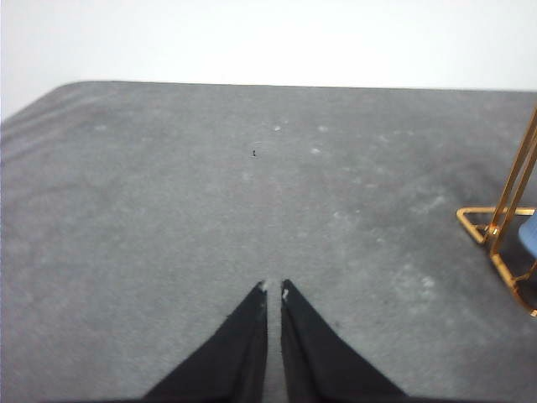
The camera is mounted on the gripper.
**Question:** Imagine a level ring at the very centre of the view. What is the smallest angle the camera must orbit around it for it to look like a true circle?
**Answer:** About 56°

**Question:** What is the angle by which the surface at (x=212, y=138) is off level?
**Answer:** About 0°

